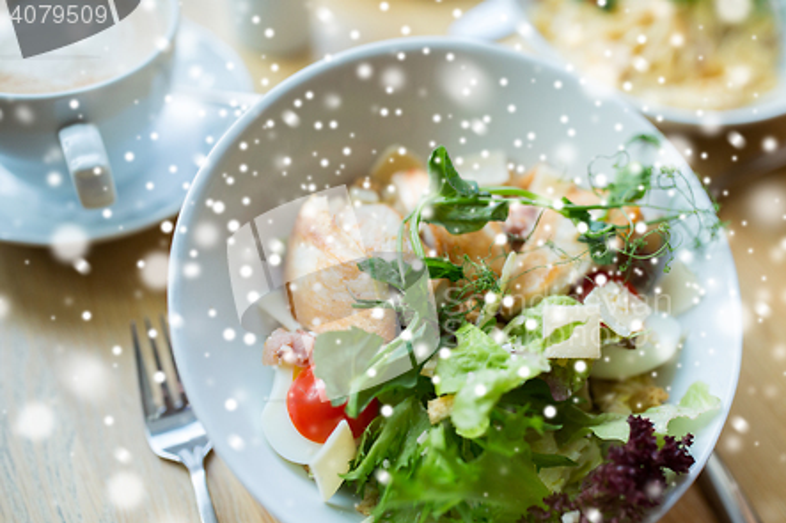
<question>From where this photo was taken, how far away is the fresh herb sprig at (x=589, y=220)? Reply in plain English.</question>
<answer>It's about 309 millimeters away.</answer>
<question>In this picture, how far from the camera is the red lollo rosso lettuce? Reply in plain English.</question>
<answer>About 267 millimeters.</answer>
<question>Which has the larger distance to the camera, the point at (x=208, y=226) or the point at (x=417, y=16)? Reply in plain English.</question>
<answer>My answer is the point at (x=417, y=16).</answer>
<question>Ranking the point at (x=43, y=291) and the cherry tomato half at (x=322, y=410) by distance from the camera, which comes out farther? Reply in plain English.</question>
<answer>The point at (x=43, y=291) is further away.</answer>
<question>How far is the point at (x=206, y=46) from me, looking through this camera? Reply in plain English.</question>
<answer>Close to 405 millimeters.</answer>
<question>How far is it from the red lollo rosso lettuce at (x=605, y=495) over to the fresh herb sprig at (x=589, y=220)? Reply in plain English.</question>
<answer>Around 104 millimeters.</answer>
